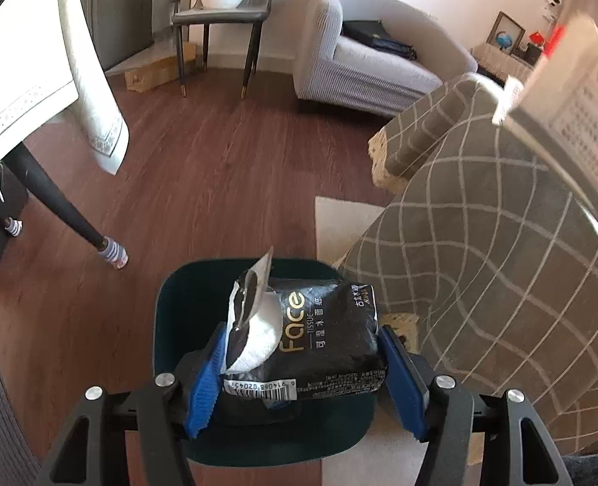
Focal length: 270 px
est. distance point (163, 402) to the checked cover located at (500, 249) ... 20.6 cm.
the light armchair located at (362, 66) z-depth ... 80.5 cm.
point (163, 402) depth ... 5.7 cm.
true distance point (225, 121) to the light armchair located at (362, 66) ... 56.8 cm.
